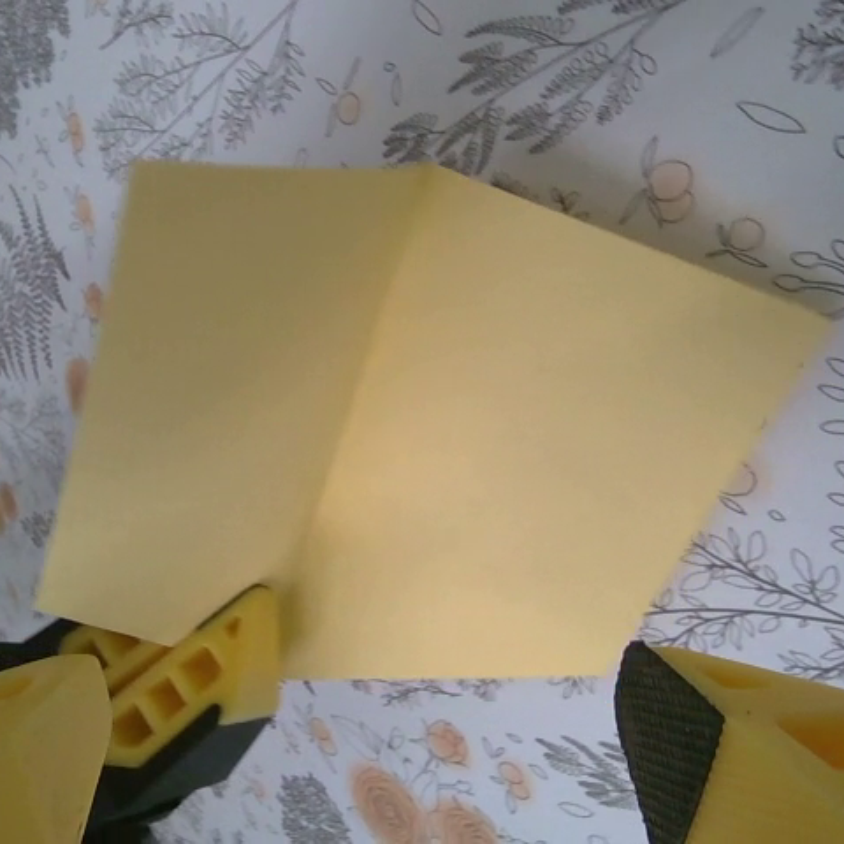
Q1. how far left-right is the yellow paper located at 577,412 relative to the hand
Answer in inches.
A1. right: 2.0

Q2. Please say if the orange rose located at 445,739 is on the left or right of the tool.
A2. right

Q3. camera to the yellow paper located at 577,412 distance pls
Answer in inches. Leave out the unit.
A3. 6.5

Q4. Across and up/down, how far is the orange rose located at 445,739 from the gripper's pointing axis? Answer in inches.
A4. right: 1.2 and down: 5.3

